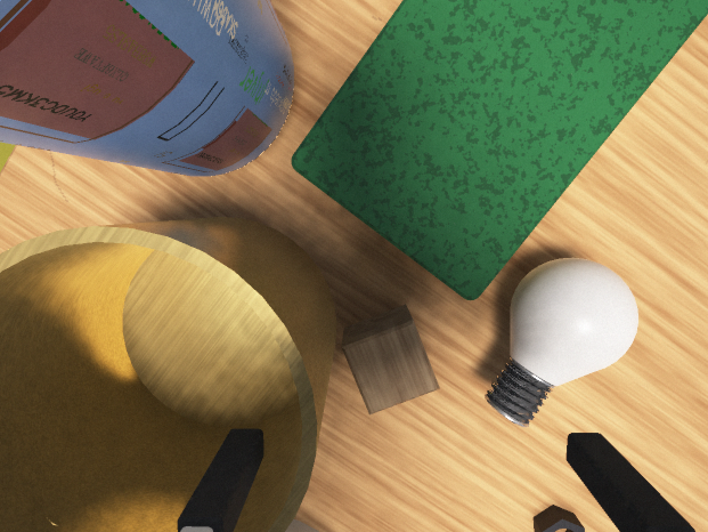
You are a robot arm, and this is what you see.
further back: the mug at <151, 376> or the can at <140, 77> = The mug
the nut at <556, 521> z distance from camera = 16.5cm
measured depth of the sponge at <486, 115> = 12.2cm
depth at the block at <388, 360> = 14.1cm
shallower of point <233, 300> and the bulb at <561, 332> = The bulb at <561, 332>
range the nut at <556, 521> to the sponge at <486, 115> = 14.9cm
